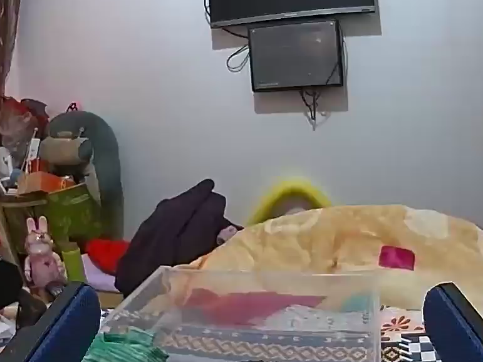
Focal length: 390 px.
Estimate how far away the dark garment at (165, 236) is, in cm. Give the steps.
Real size ≈ 36.0 cm
Opposite edges: (119, 261), (225, 205)
Size in the image = sqrt((225 - 119)^2 + (261 - 205)^2) = 120 px
Depth = focal length * real size / size in the image = 390 * 36.0 / 120 = 117.0 cm
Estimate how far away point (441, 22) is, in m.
1.45
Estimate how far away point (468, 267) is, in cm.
77.2
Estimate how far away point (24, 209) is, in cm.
158.8
